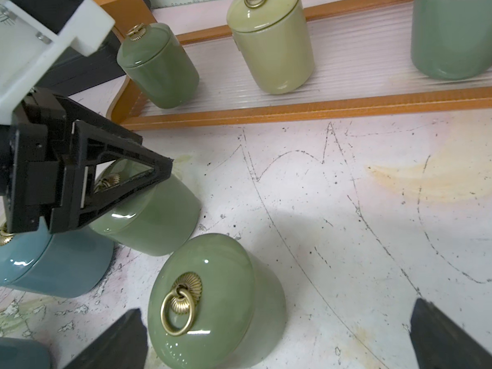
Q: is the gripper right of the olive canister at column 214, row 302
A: Yes.
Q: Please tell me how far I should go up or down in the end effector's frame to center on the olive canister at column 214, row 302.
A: 5.0 centimeters down.
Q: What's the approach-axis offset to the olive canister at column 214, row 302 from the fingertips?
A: Approximately 4.6 centimeters.
